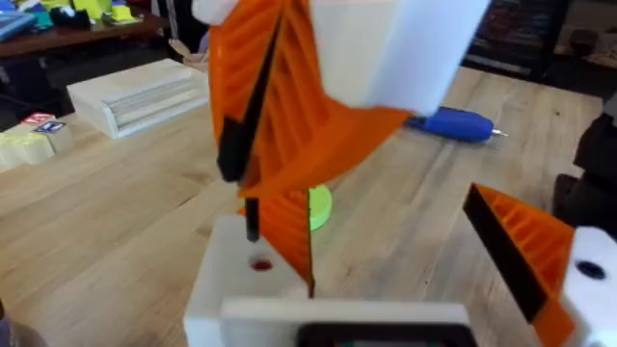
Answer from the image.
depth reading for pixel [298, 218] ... 170 mm.
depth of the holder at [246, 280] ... 104 mm.
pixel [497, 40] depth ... 1618 mm.
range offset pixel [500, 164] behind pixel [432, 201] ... 76 mm.
